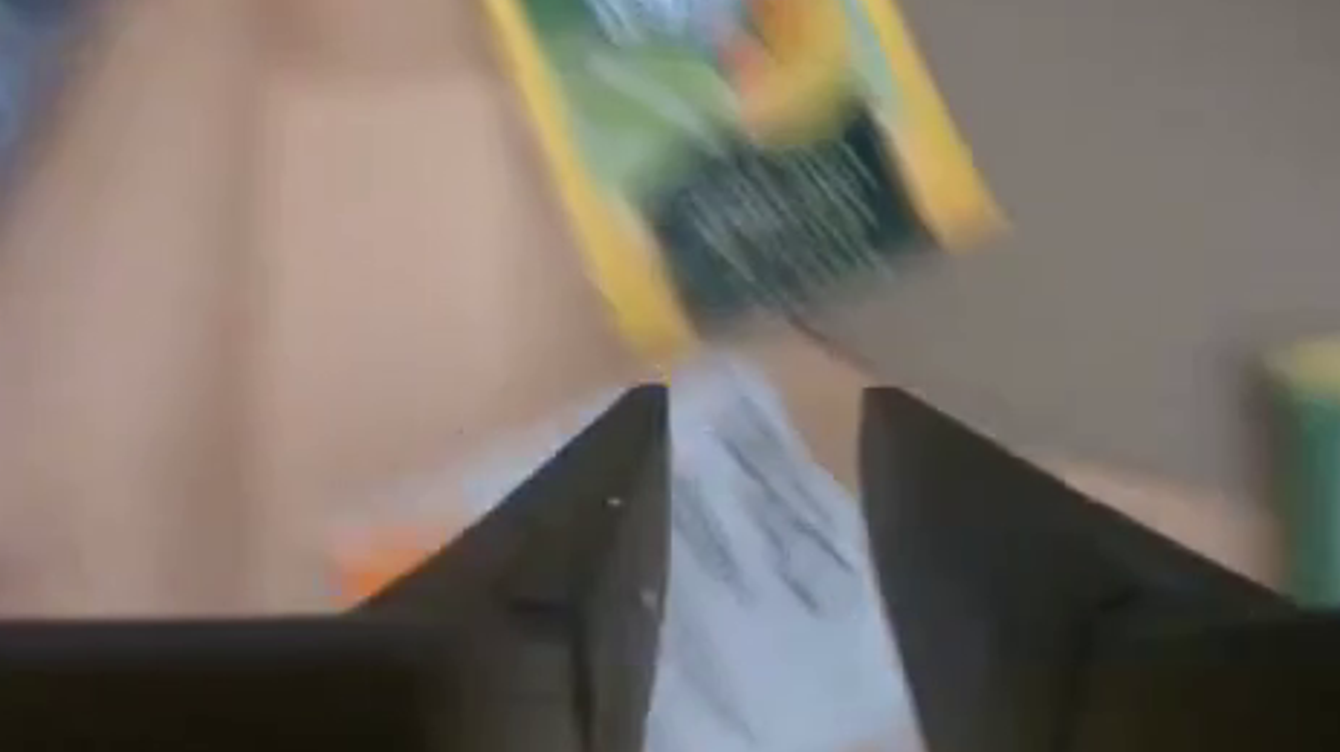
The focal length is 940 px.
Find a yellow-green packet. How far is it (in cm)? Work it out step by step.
Position in the image: (756, 148)
Edges: (546, 157), (899, 13)
Size in the image = sqrt((899 - 546)^2 + (157 - 13)^2) = 381 px
Real size ≈ 6.6 cm
Distance = focal length * real size / size in the image = 940 * 6.6 / 381 = 16.3 cm
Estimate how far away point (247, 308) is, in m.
0.159
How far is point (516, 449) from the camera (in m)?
0.157
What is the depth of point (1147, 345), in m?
0.158
